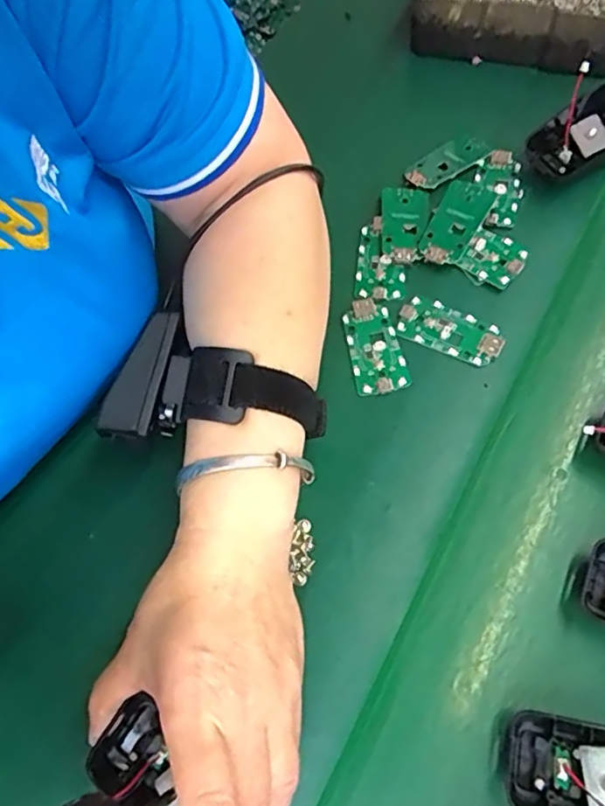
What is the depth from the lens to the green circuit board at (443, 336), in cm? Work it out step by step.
Opposite edges: (399, 310), (502, 350)
True span across the view ≈ 6.8 cm
Span in pixels = √((502 - 399)² + (350 - 310)²) = 110 px
Focal length ≈ 590 px
Distance = focal length × true span / span in pixels = 590 × 6.8 / 110 = 36.5 cm
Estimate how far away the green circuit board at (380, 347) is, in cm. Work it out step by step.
Opposite edges: (365, 298), (385, 394)
True span across the view ≈ 6.1 cm
Span in pixels = √((385 - 365)² + (394 - 298)²) = 98 px
Distance = focal length × true span / span in pixels = 590 × 6.1 / 98 = 36.7 cm
